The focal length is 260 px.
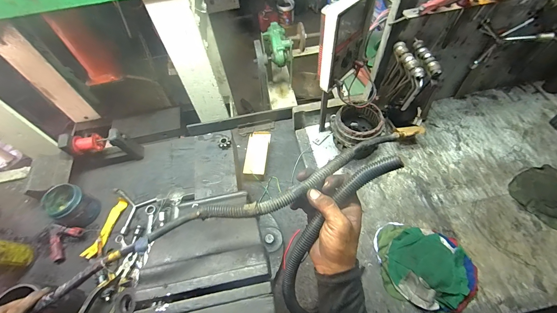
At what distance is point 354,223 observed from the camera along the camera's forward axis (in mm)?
344

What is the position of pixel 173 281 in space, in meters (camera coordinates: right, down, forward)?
(-0.155, 0.186, 0.383)

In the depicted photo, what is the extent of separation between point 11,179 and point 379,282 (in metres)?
1.12

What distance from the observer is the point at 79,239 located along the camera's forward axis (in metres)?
0.72

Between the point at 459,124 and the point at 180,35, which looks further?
the point at 459,124

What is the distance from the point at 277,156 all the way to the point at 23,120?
886 mm

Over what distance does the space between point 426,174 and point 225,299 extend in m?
0.62

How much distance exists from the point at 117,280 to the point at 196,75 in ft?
2.01

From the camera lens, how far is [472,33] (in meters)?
0.64

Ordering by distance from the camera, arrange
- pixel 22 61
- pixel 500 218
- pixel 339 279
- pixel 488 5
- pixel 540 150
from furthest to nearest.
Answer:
pixel 22 61
pixel 540 150
pixel 500 218
pixel 488 5
pixel 339 279

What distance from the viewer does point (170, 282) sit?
38.3 cm

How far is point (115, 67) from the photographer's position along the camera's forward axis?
1023 millimetres

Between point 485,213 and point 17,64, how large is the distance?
162.2cm

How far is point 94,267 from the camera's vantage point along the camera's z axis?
14.31 inches

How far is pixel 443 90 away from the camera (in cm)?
81.6

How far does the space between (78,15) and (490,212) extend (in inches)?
50.82

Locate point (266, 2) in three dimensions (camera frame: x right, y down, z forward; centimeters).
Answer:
(-11.4, -153.1, 256.5)

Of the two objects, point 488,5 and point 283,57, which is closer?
point 488,5

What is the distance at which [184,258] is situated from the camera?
409 millimetres

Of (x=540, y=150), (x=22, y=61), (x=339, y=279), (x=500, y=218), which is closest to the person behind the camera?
(x=339, y=279)

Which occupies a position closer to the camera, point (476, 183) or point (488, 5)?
point (488, 5)

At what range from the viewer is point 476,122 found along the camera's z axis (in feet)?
2.62

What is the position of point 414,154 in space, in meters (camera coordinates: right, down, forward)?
(0.394, -0.005, 0.750)
